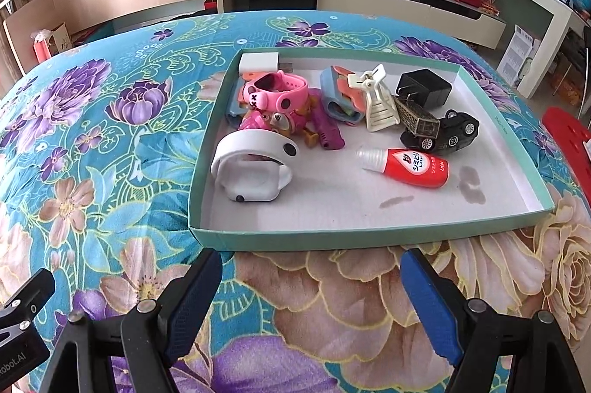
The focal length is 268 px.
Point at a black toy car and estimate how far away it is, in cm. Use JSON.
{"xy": [446, 132], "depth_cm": 19.8}
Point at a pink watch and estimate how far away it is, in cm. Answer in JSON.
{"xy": [278, 93], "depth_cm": 18.4}
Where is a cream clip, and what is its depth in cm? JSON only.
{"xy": [376, 100], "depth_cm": 21.9}
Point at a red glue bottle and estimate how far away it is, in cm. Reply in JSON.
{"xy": [411, 167], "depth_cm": 19.1}
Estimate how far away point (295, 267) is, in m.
0.163
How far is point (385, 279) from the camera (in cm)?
15.9
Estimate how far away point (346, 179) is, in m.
0.203
